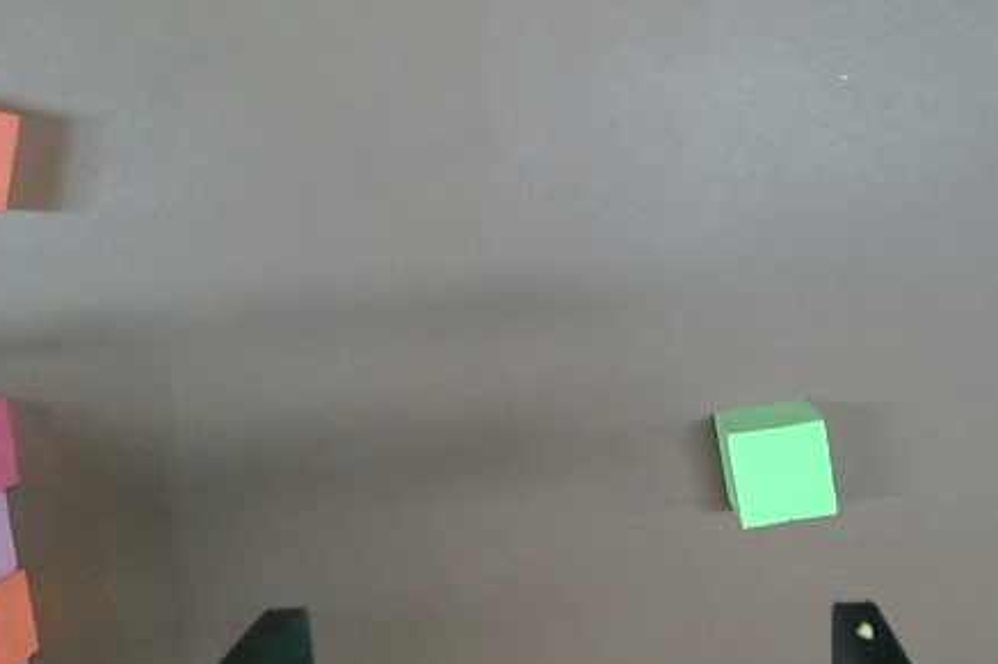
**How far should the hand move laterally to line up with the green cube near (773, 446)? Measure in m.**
0.10 m to the right

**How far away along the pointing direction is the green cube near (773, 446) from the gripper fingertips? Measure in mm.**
357 mm

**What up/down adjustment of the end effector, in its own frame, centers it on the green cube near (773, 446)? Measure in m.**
0.07 m down

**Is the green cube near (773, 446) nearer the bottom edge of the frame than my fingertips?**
no

